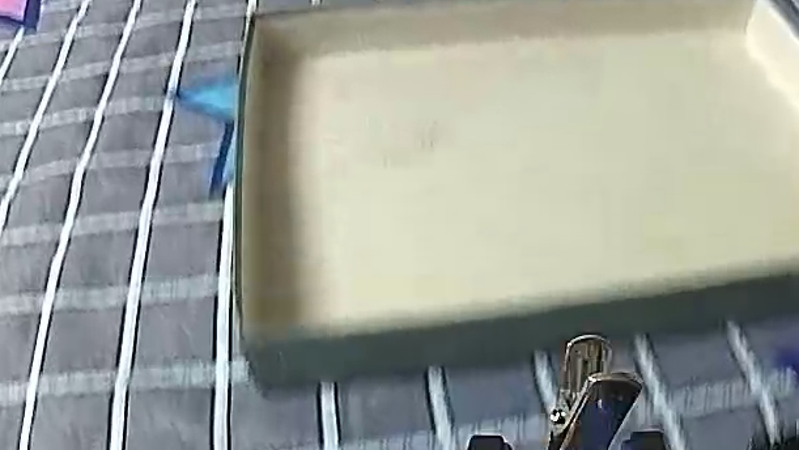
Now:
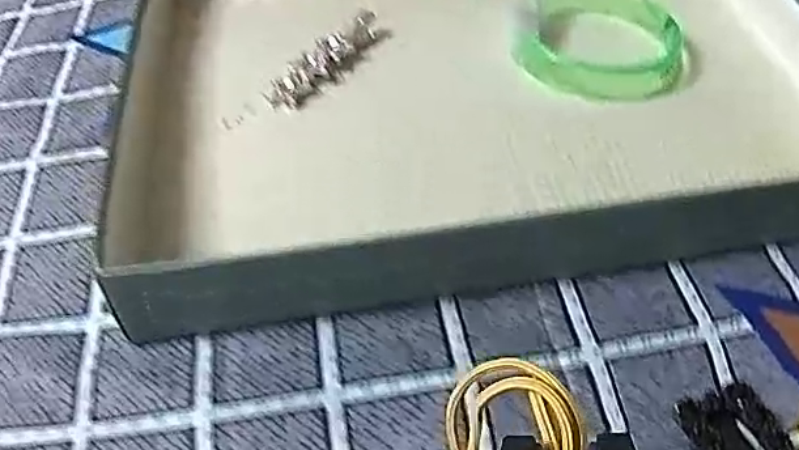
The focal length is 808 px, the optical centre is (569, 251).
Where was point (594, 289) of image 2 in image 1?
[664, 346]
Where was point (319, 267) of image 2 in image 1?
[426, 325]
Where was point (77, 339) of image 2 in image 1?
[209, 386]
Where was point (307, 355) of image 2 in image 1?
[421, 402]
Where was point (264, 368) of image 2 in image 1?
[384, 414]
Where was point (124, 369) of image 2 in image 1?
[256, 413]
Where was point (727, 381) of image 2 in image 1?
[776, 429]
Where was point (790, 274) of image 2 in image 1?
out of view
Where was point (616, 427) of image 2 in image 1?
out of view
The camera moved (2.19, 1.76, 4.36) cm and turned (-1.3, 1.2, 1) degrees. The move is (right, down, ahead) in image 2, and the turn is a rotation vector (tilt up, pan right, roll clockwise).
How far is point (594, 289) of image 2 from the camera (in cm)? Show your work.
Same point in image 1: (664, 346)
Lens distortion: small
Without the rotation = (664, 346) rotated by (1.3, -1.2, -1) degrees = (648, 326)
Shift in x = 648 - 594 = 54 px
Pixels from centre = 648 - 569 = 79 px
Depth = (focal length · move right - pixels from centre · move ahead) / shift = (808 · 2.19 - 79 · 4.36) / 54 = (1769.52 - 344.44) / 54 = 1425.08 / 54 = 26.4 cm
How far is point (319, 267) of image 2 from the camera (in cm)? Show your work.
Same point in image 1: (426, 325)
Lens distortion: too large to triangulate
Depth ≈ 22.3 cm
